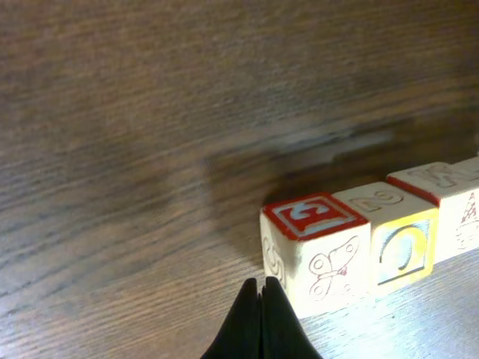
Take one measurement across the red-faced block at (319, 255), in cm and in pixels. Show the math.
Actual size: about 4.1 cm
Endpoints: (305, 197), (332, 309)
Apparent size = sqrt((332 - 305)^2 + (309 - 197)^2) = 115 px
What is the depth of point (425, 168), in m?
0.14
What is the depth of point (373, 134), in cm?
13.5
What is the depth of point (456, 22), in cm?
13.3
